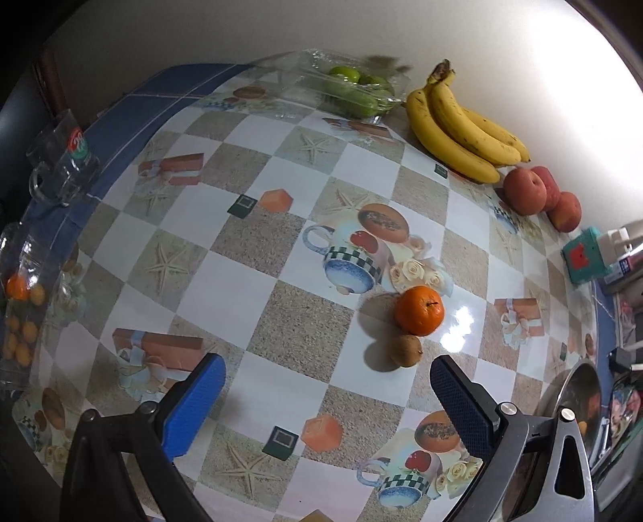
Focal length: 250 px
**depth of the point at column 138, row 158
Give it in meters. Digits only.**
0.217

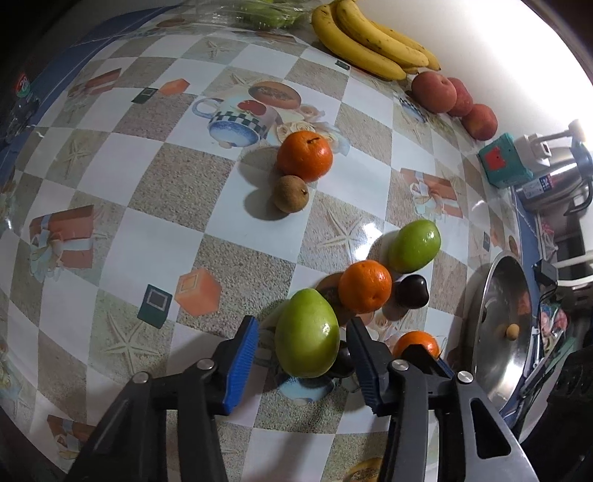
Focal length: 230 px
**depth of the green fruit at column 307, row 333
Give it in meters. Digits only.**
0.116

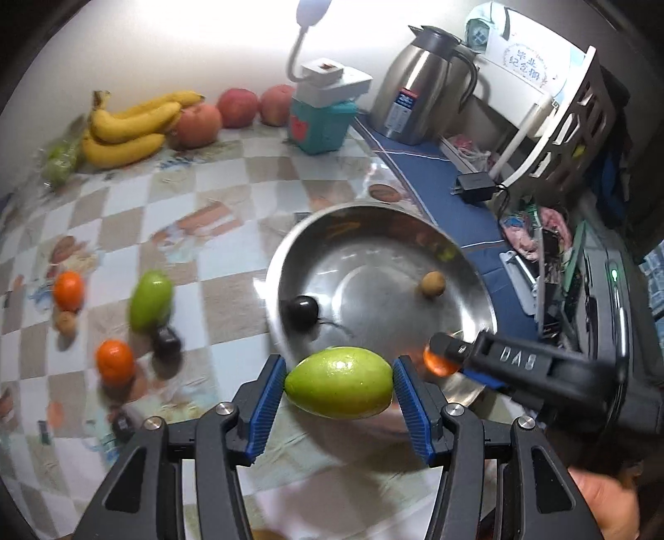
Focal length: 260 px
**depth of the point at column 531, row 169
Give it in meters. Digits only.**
0.338

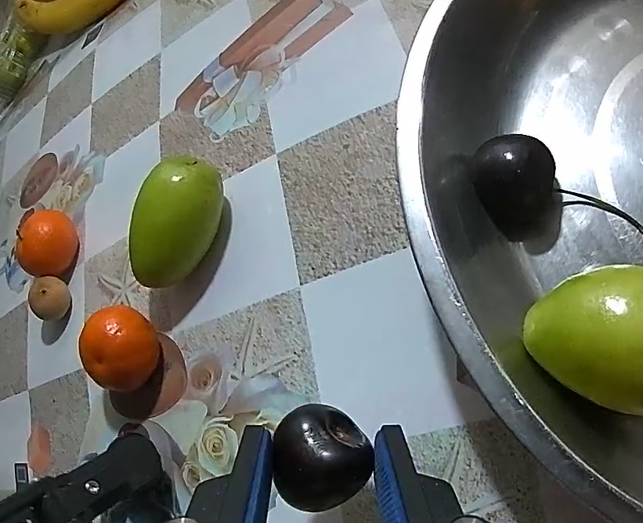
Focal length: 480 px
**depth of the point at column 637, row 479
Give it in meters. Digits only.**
0.091

